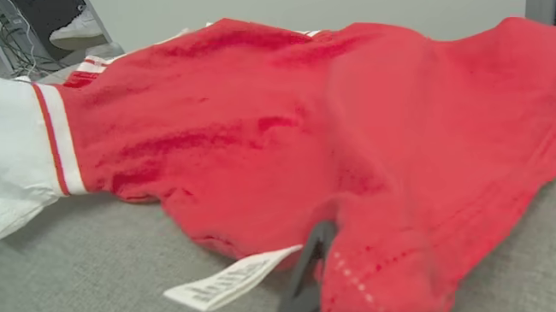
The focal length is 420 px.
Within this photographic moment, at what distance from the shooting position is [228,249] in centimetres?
19.9

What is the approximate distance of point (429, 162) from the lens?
0.188m

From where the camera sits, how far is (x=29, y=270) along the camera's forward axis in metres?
0.251

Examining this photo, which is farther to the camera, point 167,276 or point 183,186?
point 183,186

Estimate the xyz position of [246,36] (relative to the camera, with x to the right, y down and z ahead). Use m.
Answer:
(-0.023, -0.096, 0.357)

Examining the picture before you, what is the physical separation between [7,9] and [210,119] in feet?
6.568

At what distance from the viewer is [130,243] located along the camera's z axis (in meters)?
0.238

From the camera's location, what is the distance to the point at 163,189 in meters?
0.259

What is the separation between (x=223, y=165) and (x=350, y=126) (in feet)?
0.284

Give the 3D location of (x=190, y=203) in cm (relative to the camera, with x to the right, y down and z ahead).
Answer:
(-4.8, 2.7, 23.9)

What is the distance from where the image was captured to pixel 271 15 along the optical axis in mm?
785

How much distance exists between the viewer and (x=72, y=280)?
230mm

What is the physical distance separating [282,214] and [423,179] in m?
0.072

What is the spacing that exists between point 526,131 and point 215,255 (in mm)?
175

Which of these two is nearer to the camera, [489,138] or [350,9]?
[489,138]

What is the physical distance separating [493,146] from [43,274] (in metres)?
0.253

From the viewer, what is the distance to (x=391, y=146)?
0.193 m

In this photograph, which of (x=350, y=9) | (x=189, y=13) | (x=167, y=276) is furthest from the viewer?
(x=189, y=13)

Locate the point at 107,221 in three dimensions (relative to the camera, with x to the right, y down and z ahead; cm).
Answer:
(-10.0, 4.0, 26.3)

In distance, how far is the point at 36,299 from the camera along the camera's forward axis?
229 millimetres

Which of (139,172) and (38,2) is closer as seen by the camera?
(139,172)

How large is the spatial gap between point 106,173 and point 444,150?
0.201 m

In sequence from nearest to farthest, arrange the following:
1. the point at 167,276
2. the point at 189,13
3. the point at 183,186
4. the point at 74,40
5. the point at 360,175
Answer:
the point at 360,175 → the point at 167,276 → the point at 183,186 → the point at 189,13 → the point at 74,40
